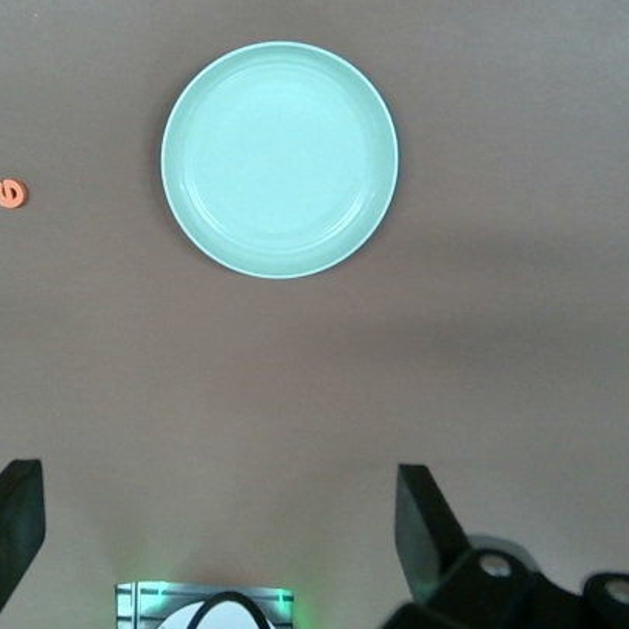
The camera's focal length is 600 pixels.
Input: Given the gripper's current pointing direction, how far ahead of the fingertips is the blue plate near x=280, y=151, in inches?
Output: 14.7 inches along the approach axis.
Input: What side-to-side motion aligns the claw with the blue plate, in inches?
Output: 1.1 inches to the right, more or less.
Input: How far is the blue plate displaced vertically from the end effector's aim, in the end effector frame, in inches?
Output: I'd say 4.3 inches up.
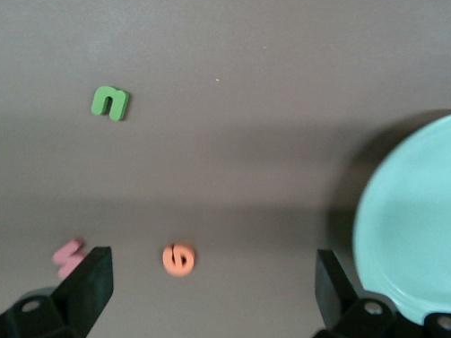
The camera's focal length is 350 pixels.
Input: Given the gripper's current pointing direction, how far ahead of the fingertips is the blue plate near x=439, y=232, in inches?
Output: 4.6 inches along the approach axis.
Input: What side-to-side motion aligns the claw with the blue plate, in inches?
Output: 7.0 inches to the right, more or less.
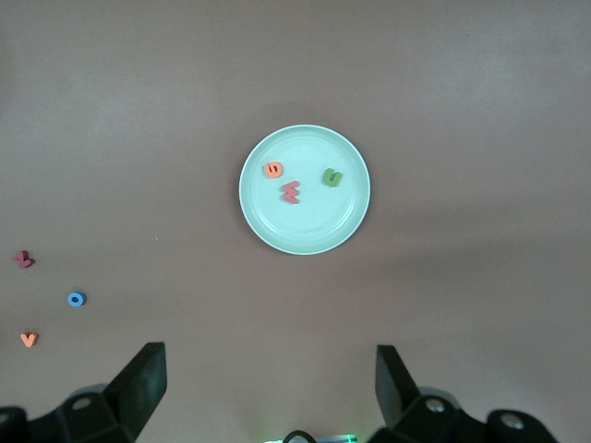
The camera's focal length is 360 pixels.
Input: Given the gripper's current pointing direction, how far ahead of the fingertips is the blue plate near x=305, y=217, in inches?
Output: 16.3 inches along the approach axis.
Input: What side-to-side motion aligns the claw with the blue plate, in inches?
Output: 1.0 inches to the right, more or less.
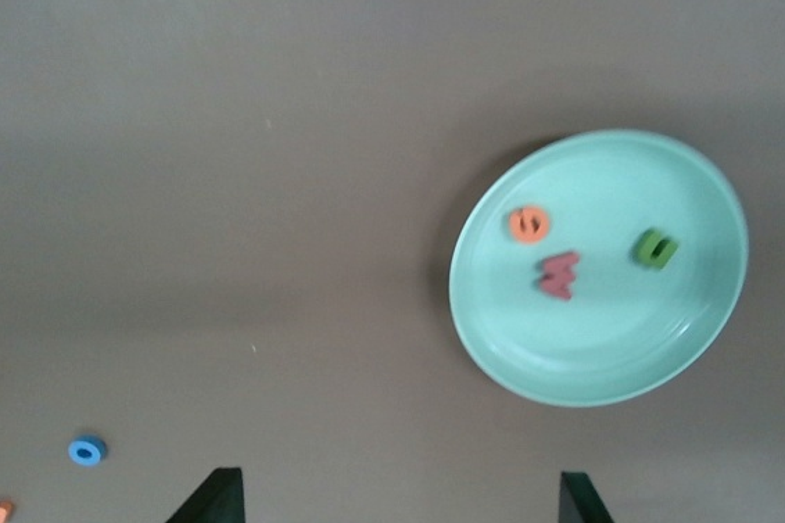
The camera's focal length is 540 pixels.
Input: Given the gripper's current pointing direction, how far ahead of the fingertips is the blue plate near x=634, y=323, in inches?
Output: 9.2 inches along the approach axis.
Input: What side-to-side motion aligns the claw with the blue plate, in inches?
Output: 6.1 inches to the right, more or less.
